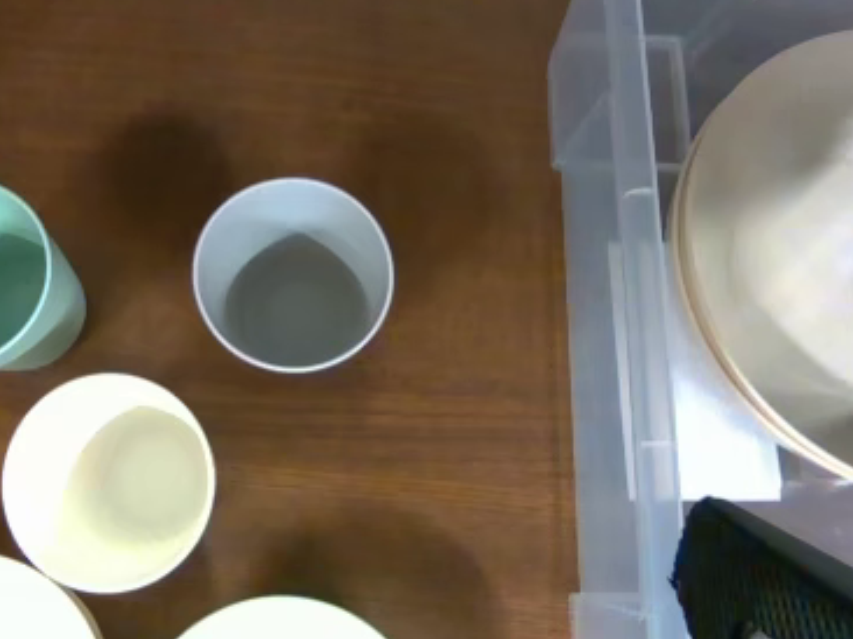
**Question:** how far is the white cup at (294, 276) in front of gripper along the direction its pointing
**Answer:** Approx. 0.267 metres.

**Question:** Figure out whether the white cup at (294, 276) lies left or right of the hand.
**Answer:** Pretty sure it's left.

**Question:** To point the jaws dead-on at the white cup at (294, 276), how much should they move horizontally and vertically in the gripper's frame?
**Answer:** You'd move 0.015 metres to the left and 0.093 metres down.

